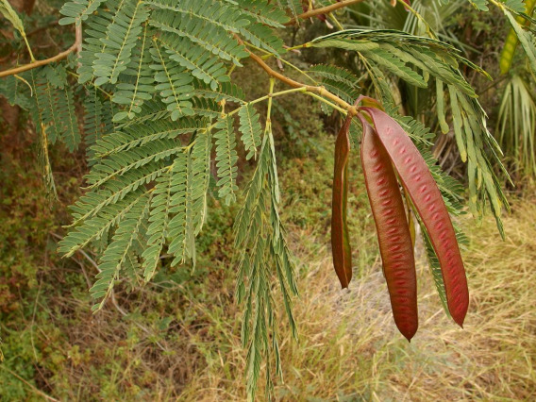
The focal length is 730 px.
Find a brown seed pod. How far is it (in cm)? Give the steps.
Position in the image: (392, 231)
Opposite edges: (363, 120), (410, 339)
Apparent span = sqrt((410 - 363)^2 + (339 - 120)^2) = 224 px
Actual span ≈ 13.5 cm
Distance = focal length * actual span / apparent span = 730 * 13.5 / 224 = 44.0 cm
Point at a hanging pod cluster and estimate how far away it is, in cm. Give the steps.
Position in the image: (392, 215)
Opposite edges: (358, 100), (460, 325)
Apparent span = sqrt((460 - 358)^2 + (325 - 100)^2) = 247 px
Actual span ≈ 14.8 cm
Distance = focal length * actual span / apparent span = 730 * 14.8 / 247 = 43.7 cm
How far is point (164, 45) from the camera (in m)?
0.56
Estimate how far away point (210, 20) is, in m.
0.55
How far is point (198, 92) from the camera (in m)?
0.58
